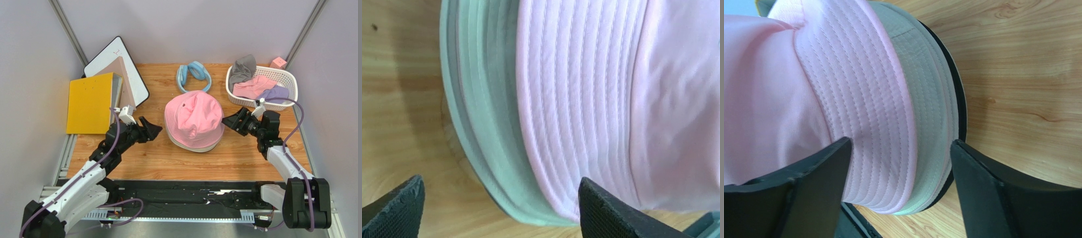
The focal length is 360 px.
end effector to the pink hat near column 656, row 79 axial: 6.1 cm.
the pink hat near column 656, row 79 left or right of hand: Right.
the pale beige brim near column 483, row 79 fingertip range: 6.1 cm.
